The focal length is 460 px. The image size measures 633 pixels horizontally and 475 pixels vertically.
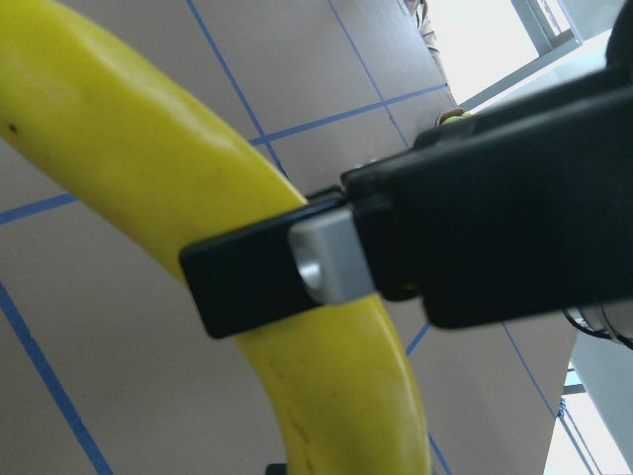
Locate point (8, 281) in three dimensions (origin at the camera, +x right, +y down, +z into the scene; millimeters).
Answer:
(-260, 36, 386)

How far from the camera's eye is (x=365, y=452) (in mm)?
114

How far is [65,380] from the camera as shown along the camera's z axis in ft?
1.284

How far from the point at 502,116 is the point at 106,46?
0.090 m

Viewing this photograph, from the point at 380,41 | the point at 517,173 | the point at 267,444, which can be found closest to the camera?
the point at 517,173

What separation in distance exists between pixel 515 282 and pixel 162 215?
7.3 cm

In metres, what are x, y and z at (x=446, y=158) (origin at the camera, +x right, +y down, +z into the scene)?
(0.019, -0.012, 0.067)

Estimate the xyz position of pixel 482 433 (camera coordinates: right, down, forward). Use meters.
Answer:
(0.292, 0.343, 0.808)

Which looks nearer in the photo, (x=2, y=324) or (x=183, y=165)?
(x=183, y=165)

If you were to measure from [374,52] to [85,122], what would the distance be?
1022mm

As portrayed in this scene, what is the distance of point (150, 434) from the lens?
0.424 m

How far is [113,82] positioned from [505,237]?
86mm

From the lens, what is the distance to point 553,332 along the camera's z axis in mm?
1202

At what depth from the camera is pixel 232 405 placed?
1.616ft

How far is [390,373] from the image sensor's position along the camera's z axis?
0.114m

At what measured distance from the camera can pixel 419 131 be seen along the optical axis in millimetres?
1053

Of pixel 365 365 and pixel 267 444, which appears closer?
pixel 365 365

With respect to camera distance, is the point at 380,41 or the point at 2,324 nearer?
the point at 2,324

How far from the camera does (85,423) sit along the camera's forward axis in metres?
0.390

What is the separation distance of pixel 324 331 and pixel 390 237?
0.038m

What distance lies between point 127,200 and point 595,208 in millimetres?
89

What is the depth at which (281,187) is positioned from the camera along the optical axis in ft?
0.356

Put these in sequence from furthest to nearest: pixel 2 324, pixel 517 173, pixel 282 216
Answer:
1. pixel 2 324
2. pixel 282 216
3. pixel 517 173
